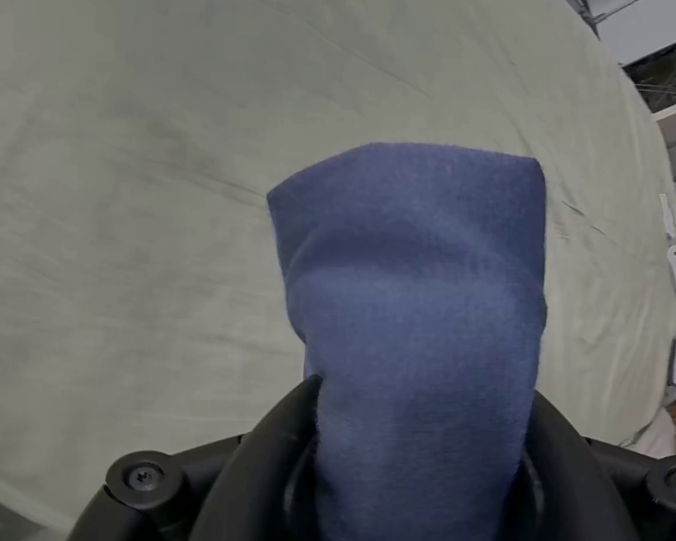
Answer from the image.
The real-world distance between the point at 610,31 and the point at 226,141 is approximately 377 centimeters.
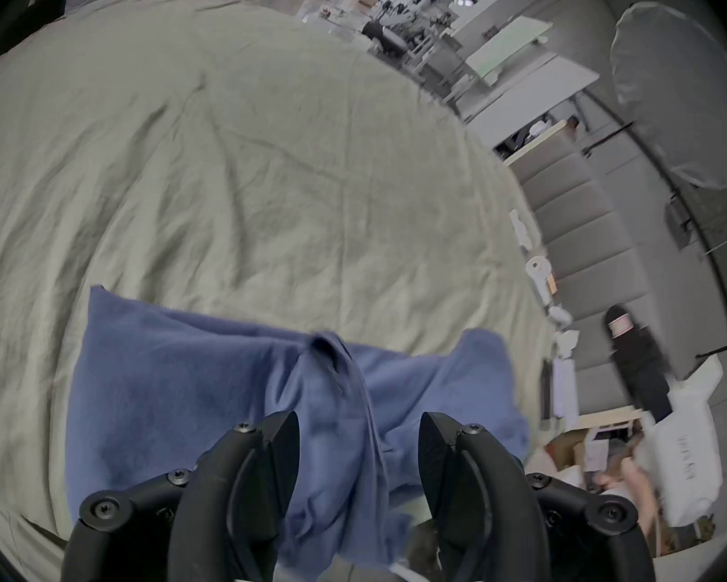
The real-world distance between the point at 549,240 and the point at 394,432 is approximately 97 centimeters.
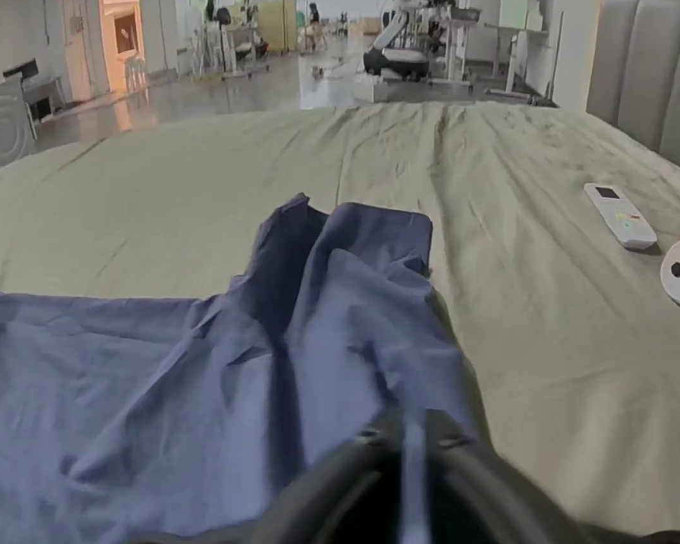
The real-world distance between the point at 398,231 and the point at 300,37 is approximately 702 centimeters.
